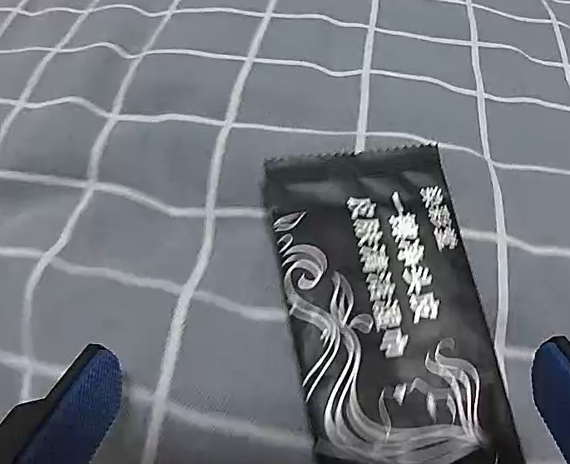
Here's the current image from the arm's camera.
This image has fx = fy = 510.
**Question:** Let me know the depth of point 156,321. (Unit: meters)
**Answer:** Estimated at 0.148 meters.

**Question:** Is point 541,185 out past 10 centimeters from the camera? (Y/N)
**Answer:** Y.

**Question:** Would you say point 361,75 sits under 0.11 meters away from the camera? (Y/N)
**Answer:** N.

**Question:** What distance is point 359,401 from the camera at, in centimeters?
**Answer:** It's 13.4 centimeters away.

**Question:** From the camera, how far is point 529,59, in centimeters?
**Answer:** I'd say 21.6 centimeters.

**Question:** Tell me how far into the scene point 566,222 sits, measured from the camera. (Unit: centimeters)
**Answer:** Point 566,222 sits about 16.5 centimeters away.

